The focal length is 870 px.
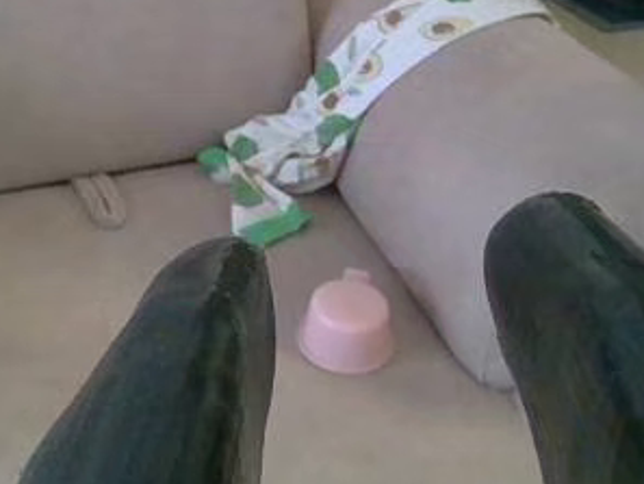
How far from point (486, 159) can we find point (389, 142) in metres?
0.13

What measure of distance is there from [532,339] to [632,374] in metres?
0.02

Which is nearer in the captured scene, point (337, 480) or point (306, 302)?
point (337, 480)

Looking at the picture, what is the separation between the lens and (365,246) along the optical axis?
857 millimetres

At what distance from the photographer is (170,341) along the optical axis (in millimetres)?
73

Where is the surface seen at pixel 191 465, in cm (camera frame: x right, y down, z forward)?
(-0.9, 1.6, 6.3)

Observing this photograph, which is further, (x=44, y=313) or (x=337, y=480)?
(x=44, y=313)

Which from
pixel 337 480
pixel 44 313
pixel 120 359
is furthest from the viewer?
pixel 44 313

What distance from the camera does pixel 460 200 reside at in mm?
720

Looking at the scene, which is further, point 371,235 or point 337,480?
point 371,235

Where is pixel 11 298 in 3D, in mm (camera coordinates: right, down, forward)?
(-276, 50, 776)

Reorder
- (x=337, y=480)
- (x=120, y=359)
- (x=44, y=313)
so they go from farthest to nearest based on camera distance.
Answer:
(x=44, y=313) > (x=337, y=480) > (x=120, y=359)

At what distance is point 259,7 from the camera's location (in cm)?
92.9

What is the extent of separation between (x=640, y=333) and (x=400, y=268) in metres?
0.74

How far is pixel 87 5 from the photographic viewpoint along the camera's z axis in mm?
878

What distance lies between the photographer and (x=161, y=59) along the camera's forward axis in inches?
35.88

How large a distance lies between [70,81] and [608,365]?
886 millimetres

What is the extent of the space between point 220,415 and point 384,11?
0.87m

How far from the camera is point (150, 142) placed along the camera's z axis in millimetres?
934

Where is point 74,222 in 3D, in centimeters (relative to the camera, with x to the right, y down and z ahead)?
(-24.7, -1.9, 86.8)

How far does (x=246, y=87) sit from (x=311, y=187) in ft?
0.45

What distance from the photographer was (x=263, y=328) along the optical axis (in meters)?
0.09

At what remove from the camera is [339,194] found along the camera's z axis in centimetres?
92.4
